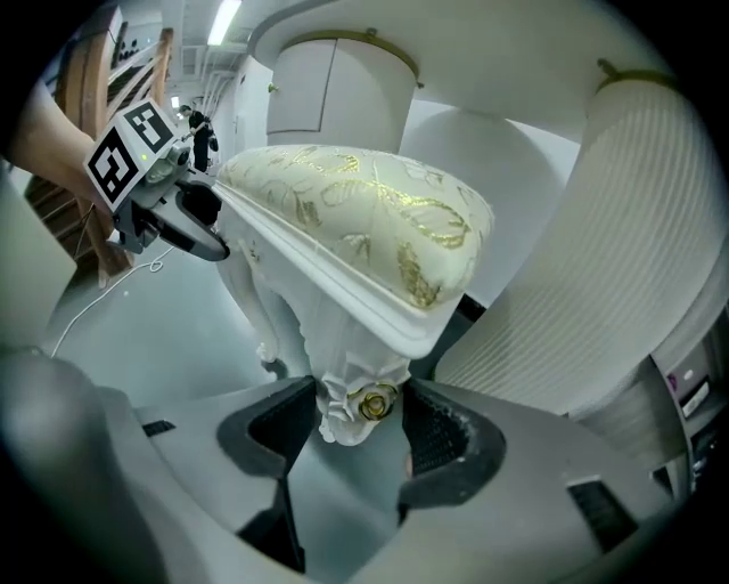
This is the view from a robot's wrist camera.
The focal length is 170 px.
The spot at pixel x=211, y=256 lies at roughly 16.2 centimeters from the camera.
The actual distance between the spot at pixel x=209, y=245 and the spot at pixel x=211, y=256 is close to 1.3 centimeters.
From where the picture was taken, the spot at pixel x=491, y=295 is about 55.3 centimeters away.
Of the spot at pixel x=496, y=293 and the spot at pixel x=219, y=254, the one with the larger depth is the spot at pixel x=496, y=293.
